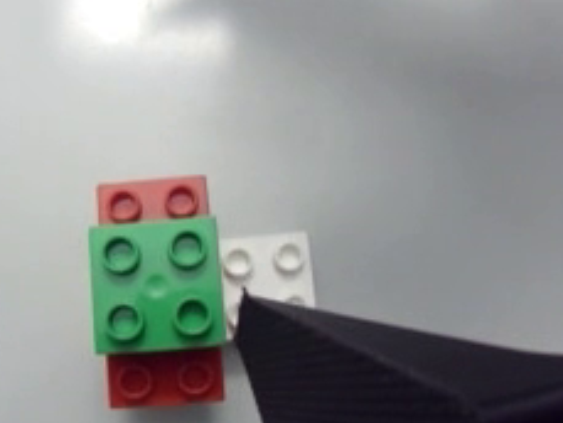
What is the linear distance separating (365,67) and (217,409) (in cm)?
13.8

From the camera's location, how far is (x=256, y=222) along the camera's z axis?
0.20 meters

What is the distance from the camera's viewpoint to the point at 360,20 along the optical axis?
0.22 m

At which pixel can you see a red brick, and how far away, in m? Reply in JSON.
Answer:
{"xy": [168, 379], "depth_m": 0.138}

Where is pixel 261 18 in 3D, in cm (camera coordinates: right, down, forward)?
(-0.5, -7.5, 21.3)

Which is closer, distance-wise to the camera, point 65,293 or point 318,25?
point 65,293

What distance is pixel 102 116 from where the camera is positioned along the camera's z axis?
0.19m

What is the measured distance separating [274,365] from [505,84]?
180mm

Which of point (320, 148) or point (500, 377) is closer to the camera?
point (500, 377)

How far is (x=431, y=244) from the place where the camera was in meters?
0.21

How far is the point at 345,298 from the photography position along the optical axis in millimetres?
197

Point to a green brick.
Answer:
(156, 284)

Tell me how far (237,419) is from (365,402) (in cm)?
12.4

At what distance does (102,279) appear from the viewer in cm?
12.7

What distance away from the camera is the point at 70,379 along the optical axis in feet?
0.57

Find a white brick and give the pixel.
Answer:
(279, 269)

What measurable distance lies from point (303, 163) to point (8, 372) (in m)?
0.13

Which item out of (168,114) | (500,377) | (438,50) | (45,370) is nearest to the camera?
(500,377)

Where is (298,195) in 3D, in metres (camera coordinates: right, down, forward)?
(0.006, -0.006, 0.201)

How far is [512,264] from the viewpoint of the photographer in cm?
21.2
